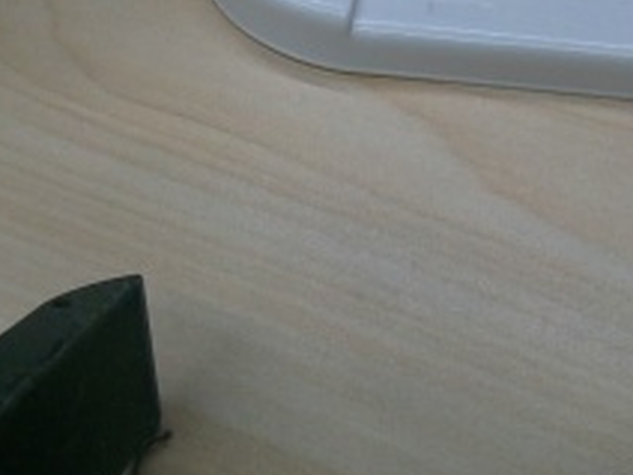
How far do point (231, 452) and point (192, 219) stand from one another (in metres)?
0.04

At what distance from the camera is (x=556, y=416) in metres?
0.09

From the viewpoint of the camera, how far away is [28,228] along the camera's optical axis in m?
0.12

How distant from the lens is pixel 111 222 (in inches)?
4.66

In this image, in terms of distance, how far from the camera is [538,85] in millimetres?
120

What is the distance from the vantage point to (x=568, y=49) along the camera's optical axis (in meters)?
0.11

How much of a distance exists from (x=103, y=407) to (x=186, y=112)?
0.07m

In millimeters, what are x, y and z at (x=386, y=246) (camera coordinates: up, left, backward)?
(-2, -12, -109)

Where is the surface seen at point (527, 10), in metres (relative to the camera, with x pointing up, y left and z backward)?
(0.042, -0.039, -0.117)

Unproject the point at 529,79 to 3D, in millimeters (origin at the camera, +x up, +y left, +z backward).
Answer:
(30, -40, -119)

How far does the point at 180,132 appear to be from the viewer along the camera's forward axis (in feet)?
0.41

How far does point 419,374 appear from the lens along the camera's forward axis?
97mm

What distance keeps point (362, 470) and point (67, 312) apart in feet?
0.15

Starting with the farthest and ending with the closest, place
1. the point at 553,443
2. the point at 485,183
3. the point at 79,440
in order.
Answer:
the point at 485,183 > the point at 553,443 > the point at 79,440

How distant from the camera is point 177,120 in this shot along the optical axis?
12.8 cm

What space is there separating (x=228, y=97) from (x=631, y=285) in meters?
0.08

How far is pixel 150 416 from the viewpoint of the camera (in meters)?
0.09

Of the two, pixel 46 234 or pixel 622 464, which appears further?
pixel 46 234

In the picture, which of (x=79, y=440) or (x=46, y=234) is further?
(x=46, y=234)

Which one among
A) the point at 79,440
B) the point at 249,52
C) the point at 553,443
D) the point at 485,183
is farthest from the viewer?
the point at 249,52
